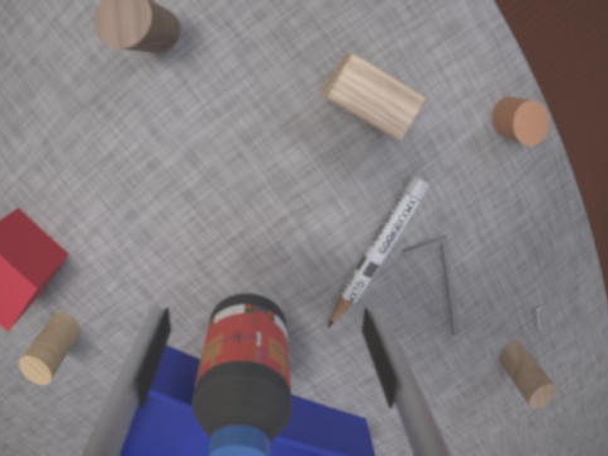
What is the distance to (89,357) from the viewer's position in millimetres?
288

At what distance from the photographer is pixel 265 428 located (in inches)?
7.41

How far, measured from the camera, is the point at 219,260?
0.870 feet

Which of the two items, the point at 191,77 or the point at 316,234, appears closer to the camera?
the point at 191,77

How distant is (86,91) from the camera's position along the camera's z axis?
0.218 meters

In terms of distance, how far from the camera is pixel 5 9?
0.625ft

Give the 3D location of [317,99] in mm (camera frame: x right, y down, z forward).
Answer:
(8, -74, 233)

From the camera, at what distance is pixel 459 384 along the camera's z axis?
12.83 inches

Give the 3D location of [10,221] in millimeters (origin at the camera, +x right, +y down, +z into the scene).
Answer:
(-190, -5, 224)

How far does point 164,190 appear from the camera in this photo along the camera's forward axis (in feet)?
0.804

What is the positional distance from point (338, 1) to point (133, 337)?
0.266 meters

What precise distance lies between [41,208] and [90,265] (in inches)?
2.07

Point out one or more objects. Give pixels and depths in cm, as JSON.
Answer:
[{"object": "bottle", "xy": [243, 376], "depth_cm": 19.8}, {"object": "marker", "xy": [380, 245], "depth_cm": 25.7}, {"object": "cap", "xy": [521, 120], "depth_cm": 21.9}, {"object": "cylinder", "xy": [136, 25], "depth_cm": 15.4}, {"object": "block", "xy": [373, 95], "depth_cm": 20.4}]

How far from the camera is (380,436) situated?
341 mm

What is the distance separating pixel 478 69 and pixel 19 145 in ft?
0.980

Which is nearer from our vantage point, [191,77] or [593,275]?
[191,77]

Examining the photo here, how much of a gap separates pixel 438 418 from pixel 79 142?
0.365m
